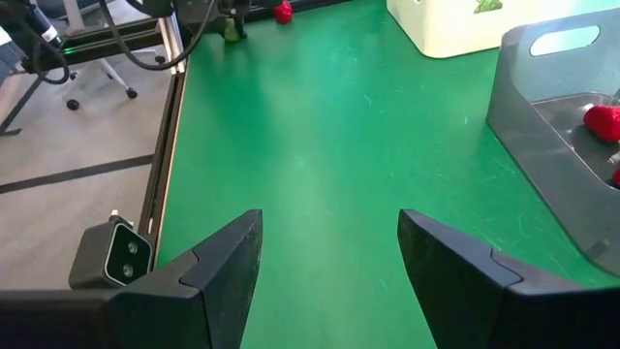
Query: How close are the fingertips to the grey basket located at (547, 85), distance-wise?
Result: 31 cm
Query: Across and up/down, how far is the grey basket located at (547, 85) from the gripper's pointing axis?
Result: right 22 cm and up 3 cm
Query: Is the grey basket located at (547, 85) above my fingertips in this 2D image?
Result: yes
